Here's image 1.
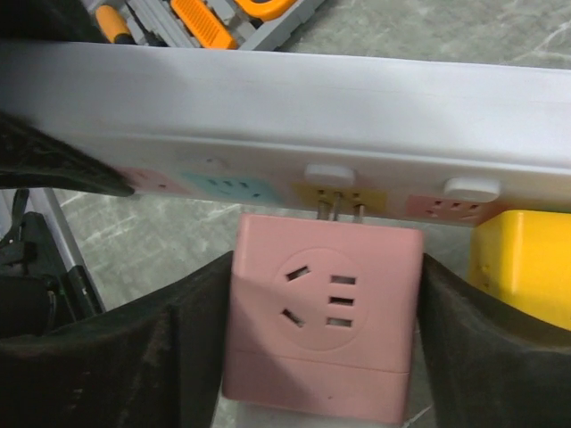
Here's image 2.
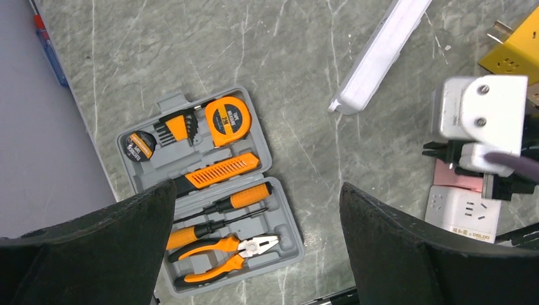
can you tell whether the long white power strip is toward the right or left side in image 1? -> Right
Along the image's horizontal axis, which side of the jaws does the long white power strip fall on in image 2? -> Right
